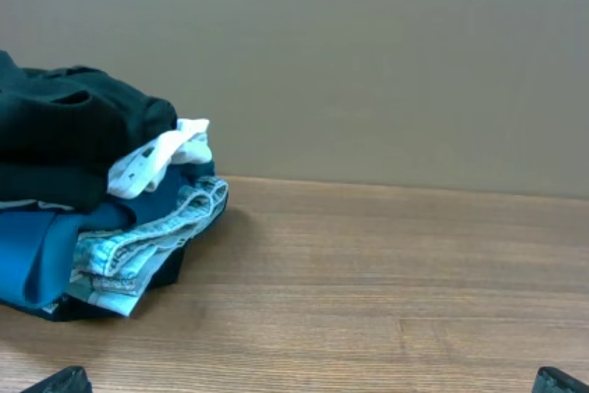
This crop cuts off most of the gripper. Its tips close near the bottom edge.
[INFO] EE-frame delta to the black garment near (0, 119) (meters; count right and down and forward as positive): (-0.18, -0.02, 0.19)
